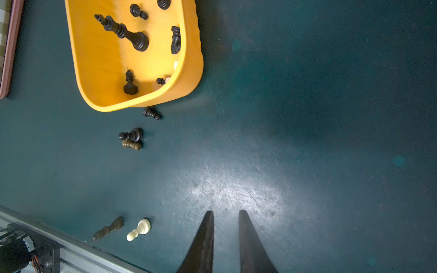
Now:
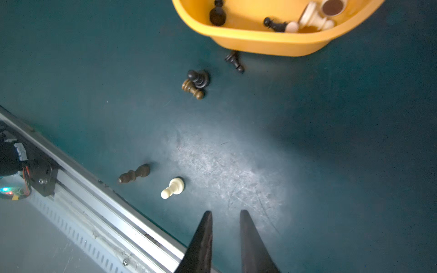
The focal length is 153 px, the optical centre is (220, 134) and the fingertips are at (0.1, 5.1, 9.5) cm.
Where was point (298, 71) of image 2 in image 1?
[195, 103]
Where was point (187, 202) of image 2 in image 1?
[156, 237]
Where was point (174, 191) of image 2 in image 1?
[140, 231]
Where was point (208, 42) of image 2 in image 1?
[132, 108]
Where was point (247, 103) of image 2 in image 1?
[171, 139]
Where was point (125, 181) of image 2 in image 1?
[98, 237]
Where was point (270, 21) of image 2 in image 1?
[162, 79]
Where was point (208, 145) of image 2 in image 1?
[155, 182]
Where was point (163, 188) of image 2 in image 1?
[129, 232]
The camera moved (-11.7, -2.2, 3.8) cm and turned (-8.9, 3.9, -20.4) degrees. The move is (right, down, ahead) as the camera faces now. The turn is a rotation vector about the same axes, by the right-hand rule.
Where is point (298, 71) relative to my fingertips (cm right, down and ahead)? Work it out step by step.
Same point in image 1: (195, 103)
Lens distortion: small
With the camera's turn undone = (195, 103) rotated by (8.9, -3.9, 20.4) degrees = (200, 68)
Shift in x = 200 - 298 = -98 px
Pixels from centre = 200 - 220 = -20 px
Depth = (focal length × move right - pixels from centre × move ahead) / shift = (153 × (-11.7) - (-20) × 3.8) / (-98) = (-1790.1 - (-76)) / (-98) = -1714.1 / (-98) = 17.5 cm
Right of the camera ≈ 9.0 cm
Down from the camera ≈ -6.7 cm
From the fingertips = (right, down, depth) - fingertips = (9.0, -6.7, 17.5) - (0.1, 5.1, 9.5) = (8.9, -11.8, 8.0) cm
Would closing now pinch that exact spot? no
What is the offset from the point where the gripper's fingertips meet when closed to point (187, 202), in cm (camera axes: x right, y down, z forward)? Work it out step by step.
Same point in image 1: (156, 237)
Lens distortion: small
With the camera's turn undone = (156, 237) rotated by (8.9, -3.9, 20.4) degrees = (122, 181)
Shift in x = 122 - 187 = -65 px
Pixels from centre = 122 - 220 = -98 px
Depth = (focal length × move right - pixels from centre × move ahead) / shift = (153 × (-11.7) - (-98) × 3.8) / (-65) = (-1790.1 - (-372.4)) / (-65) = -1417.7 / (-65) = 21.8 cm
Right of the camera ≈ -4.6 cm
Down from the camera ≈ 9.0 cm
From the fingertips = (right, down, depth) - fingertips = (-4.6, 9.0, 21.8) - (0.1, 5.1, 9.5) = (-4.7, 3.9, 12.3) cm
Would closing now pinch that exact spot? no
